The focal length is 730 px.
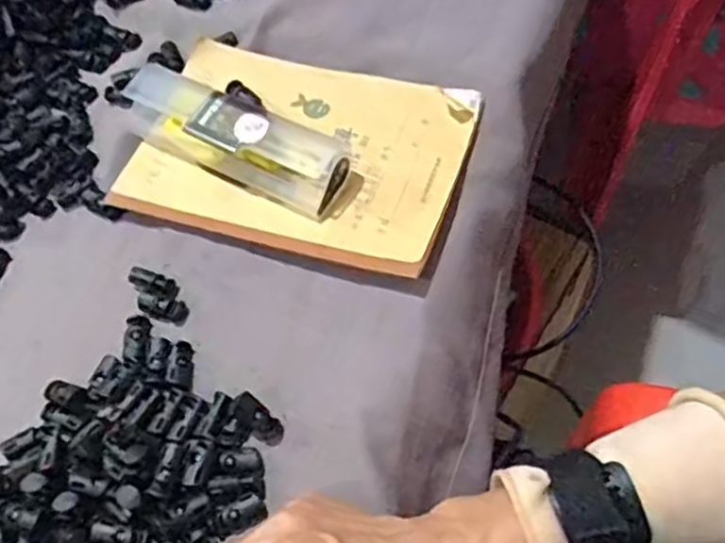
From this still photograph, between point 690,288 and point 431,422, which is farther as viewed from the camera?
point 690,288

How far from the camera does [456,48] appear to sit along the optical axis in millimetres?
508

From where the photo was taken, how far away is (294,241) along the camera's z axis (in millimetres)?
434

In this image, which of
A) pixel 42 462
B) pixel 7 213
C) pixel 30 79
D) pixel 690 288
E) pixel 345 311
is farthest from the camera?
pixel 690 288

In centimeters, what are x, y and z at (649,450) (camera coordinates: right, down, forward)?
(13.2, 8.2, 33.4)

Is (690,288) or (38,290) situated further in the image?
(690,288)

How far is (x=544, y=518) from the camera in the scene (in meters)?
0.313

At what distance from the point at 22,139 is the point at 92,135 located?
44 mm

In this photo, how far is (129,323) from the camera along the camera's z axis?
16.66 inches

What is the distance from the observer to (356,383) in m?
0.399

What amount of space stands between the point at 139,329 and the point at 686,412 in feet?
0.964

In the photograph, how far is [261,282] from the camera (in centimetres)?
44.0

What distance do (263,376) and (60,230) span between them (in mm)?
176

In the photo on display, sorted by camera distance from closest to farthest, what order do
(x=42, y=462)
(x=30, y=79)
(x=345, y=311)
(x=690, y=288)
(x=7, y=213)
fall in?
(x=42, y=462)
(x=345, y=311)
(x=7, y=213)
(x=30, y=79)
(x=690, y=288)

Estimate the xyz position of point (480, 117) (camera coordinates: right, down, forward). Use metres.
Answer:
(0.076, -0.099, 0.469)

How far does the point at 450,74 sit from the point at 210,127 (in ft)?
0.543

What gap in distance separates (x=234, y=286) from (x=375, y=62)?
0.192 metres

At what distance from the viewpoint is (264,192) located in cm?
45.1

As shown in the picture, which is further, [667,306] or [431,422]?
[667,306]

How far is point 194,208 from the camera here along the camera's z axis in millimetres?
458

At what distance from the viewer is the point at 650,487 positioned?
327 mm

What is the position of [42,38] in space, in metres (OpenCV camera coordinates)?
(-0.238, -0.173, 0.541)

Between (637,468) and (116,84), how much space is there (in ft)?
1.395
